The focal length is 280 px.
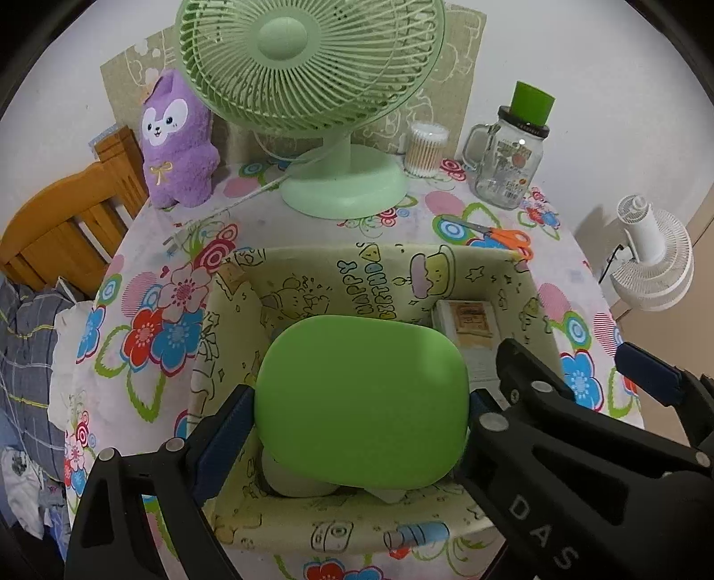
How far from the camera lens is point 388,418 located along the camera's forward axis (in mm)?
100

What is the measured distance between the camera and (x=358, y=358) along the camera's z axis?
0.110m

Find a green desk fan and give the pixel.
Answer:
(312, 67)

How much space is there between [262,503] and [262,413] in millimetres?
70

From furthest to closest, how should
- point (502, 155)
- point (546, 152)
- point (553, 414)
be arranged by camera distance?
point (546, 152), point (502, 155), point (553, 414)

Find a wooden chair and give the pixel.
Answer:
(67,222)

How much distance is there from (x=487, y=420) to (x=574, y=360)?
253 millimetres

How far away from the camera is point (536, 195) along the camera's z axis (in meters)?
0.372

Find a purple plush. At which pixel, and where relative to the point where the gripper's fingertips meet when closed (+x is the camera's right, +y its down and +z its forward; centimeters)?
[178, 138], offset (-23.5, -25.9, 11.2)

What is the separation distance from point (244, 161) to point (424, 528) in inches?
19.77

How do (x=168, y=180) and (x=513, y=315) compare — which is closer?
(x=513, y=315)

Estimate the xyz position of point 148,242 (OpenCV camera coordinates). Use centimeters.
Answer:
(-29.4, -9.6, 28.9)

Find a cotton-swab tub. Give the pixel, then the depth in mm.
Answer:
[425, 149], 322 mm

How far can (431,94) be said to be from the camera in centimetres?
30.9

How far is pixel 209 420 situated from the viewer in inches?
3.15

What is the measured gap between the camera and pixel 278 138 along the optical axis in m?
0.360

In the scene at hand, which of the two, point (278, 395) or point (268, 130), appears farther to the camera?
point (268, 130)

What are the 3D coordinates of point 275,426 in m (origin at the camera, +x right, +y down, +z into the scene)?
(-0.034, 0.046, 0.099)

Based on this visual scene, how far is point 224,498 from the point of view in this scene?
0.321 feet

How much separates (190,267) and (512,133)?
41.4cm

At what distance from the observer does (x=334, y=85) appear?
5.68 inches

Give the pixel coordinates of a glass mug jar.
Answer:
(509,164)
